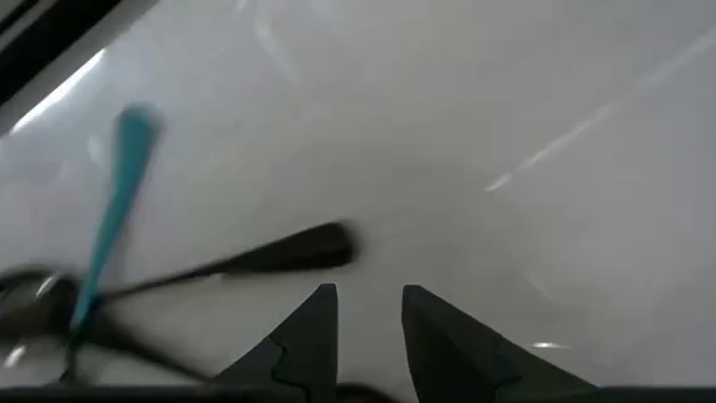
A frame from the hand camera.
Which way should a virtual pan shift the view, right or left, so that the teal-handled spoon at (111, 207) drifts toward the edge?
Right
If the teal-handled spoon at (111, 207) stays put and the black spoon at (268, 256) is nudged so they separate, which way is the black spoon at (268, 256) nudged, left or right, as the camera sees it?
Right
